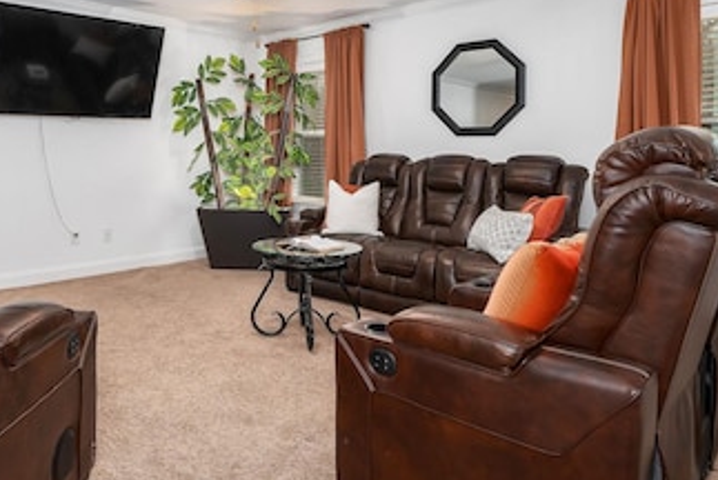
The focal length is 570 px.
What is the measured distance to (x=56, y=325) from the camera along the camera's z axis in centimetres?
153

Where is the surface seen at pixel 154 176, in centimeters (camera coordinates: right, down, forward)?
(-200, -62, 520)

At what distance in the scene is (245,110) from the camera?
5623 mm

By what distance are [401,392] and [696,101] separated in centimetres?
316

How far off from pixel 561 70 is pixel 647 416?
3.54m

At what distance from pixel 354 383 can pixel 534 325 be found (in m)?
0.52

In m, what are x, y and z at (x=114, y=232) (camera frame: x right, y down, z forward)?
(-2.26, -0.07, 4.91)

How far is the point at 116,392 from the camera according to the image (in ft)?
8.46

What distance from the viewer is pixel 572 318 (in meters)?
1.46

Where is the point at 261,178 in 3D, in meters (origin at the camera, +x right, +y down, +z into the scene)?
(-0.96, -0.60, 5.28)

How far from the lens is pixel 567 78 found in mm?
4382

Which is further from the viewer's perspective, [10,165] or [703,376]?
[10,165]

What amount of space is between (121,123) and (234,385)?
125 inches

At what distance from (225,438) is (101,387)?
77 cm

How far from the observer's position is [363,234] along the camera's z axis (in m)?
4.35

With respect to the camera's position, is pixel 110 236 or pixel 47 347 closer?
pixel 47 347

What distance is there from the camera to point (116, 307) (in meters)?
3.85

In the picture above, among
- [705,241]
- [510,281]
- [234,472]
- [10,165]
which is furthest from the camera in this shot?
[10,165]

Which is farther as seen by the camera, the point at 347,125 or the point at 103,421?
the point at 347,125

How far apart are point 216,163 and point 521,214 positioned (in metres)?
2.78

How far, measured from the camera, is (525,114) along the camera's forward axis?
460 cm

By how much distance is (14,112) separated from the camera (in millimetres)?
3971

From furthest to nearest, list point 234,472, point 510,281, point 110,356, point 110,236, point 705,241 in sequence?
point 110,236, point 110,356, point 234,472, point 510,281, point 705,241
